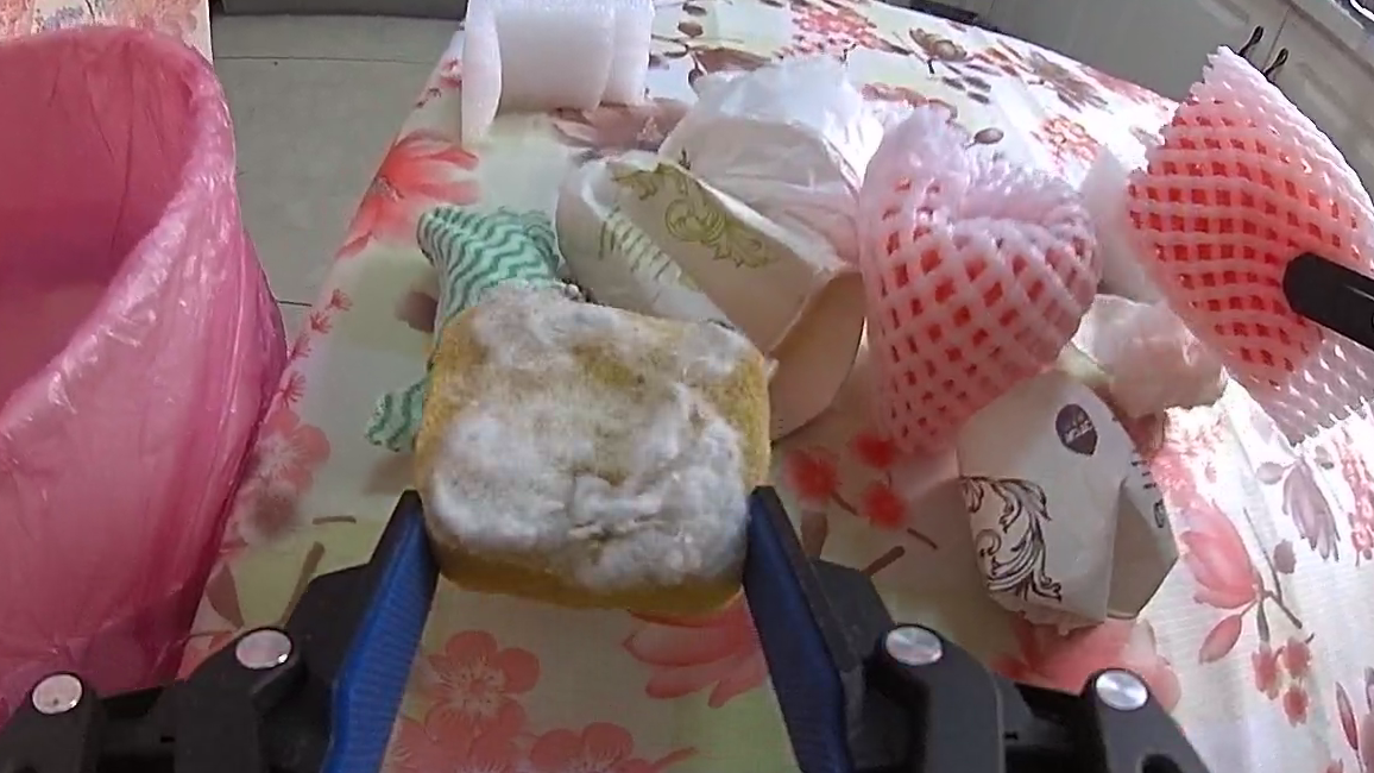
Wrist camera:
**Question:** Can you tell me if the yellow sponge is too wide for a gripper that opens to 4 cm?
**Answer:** Yes.

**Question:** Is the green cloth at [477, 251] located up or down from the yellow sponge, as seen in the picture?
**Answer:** Up.

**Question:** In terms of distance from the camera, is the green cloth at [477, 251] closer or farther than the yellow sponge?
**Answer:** Farther.

